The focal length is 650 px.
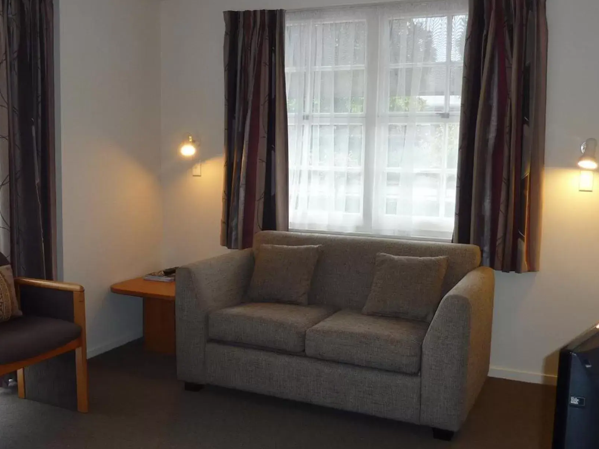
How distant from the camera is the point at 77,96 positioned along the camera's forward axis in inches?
165

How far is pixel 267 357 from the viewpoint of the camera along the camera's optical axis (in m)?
3.60

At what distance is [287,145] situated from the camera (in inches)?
180

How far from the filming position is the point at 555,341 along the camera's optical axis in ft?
13.5

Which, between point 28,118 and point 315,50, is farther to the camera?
point 315,50

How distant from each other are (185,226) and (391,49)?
207cm

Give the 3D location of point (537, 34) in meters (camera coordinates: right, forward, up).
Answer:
(1.42, 3.92, 1.14)

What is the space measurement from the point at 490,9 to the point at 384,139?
102 centimetres

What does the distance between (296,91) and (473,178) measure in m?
1.37

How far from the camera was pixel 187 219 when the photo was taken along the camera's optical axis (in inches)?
199

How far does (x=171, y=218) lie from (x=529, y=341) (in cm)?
279

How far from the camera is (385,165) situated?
4385mm

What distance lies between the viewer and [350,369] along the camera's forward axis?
3413mm

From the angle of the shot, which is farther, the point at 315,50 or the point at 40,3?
the point at 315,50

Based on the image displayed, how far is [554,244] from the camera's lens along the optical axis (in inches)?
160

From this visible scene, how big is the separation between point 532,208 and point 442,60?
3.59ft

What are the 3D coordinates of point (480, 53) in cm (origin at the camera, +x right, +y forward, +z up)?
(112, 404, 106)

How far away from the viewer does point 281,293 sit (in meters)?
4.01

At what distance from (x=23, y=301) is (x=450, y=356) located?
2.34 metres

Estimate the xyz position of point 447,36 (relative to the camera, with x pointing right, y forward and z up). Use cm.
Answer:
(94, 415, 120)

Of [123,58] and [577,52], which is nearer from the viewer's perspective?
[577,52]
